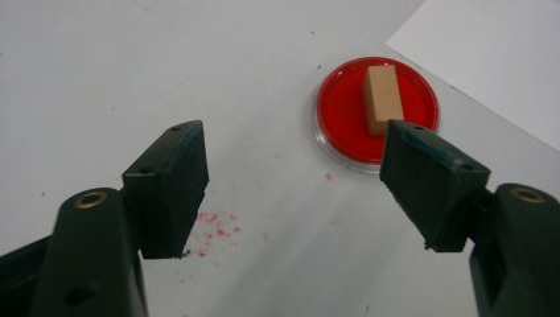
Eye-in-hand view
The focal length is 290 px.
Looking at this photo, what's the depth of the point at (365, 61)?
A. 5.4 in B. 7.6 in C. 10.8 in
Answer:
B.
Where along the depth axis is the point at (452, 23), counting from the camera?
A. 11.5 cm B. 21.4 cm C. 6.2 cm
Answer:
B.
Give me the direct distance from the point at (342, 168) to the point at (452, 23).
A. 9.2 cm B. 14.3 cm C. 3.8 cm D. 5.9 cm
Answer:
B.
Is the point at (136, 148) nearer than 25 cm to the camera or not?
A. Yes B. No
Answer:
A.
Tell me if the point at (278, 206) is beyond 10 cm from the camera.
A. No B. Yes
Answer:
B.
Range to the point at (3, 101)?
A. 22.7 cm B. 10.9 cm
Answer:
A.
